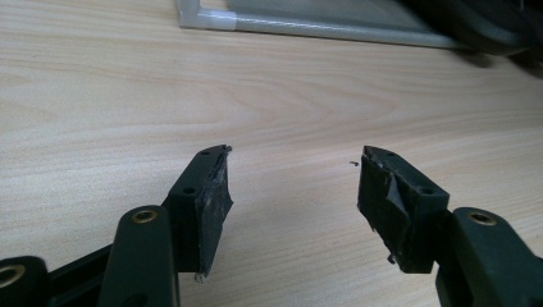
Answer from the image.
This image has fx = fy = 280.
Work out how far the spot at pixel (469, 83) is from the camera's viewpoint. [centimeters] It's 25.0 centimeters away.
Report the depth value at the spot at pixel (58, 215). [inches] Looks like 4.1 inches.
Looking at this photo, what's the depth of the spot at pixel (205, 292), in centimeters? Roughly 10.4 centimeters.
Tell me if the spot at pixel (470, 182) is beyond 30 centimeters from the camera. no
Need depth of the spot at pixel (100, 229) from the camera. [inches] Its depth is about 4.1 inches.
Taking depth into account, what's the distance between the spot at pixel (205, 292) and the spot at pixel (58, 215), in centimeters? About 6.2 centimeters.
